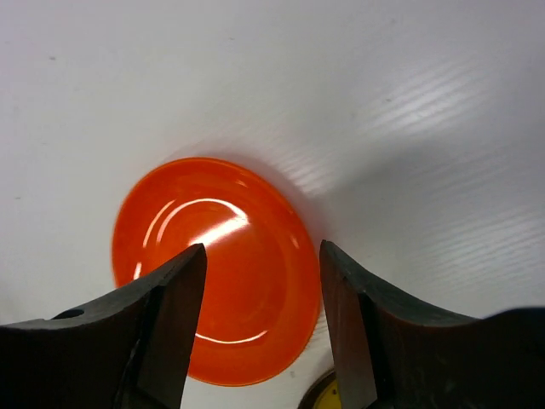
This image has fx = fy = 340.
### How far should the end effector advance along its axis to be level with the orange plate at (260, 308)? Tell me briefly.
It's 0.7 centimetres.

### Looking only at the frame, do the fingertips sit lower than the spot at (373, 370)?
No.

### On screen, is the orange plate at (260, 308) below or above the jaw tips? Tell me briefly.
In the photo, the orange plate at (260, 308) is below the jaw tips.

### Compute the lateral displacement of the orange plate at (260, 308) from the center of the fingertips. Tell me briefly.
0.4 centimetres to the left, roughly.

